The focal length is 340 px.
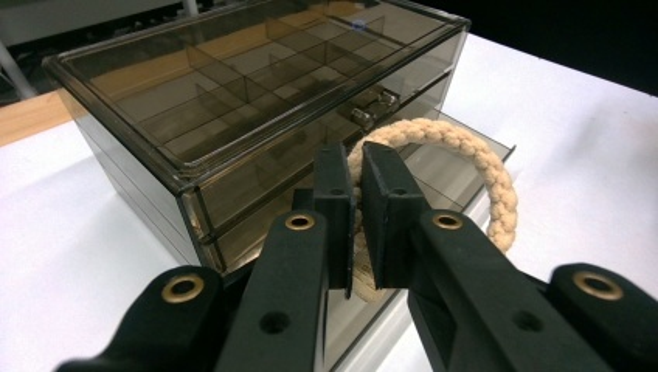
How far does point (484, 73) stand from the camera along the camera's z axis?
401mm

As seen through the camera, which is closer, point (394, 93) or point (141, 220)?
point (394, 93)

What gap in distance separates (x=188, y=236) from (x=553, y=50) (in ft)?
2.227

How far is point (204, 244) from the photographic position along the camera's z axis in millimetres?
144

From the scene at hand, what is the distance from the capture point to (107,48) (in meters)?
0.187

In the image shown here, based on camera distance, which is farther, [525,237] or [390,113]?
[525,237]

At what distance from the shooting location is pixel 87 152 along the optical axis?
0.275 meters

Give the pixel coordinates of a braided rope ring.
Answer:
[474,166]

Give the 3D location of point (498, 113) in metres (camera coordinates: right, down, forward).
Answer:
(0.175, -0.075, 0.345)

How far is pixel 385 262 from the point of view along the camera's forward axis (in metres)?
0.078

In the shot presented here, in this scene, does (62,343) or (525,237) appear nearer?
(62,343)

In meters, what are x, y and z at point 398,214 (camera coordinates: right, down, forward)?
(0.015, 0.006, 0.075)

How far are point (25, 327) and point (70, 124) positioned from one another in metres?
0.187

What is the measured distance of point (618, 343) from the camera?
47mm

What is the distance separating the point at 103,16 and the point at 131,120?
1.639 m

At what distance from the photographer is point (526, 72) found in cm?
40.7

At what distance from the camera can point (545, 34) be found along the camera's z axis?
0.578 m

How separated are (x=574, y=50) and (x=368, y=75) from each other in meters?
0.566
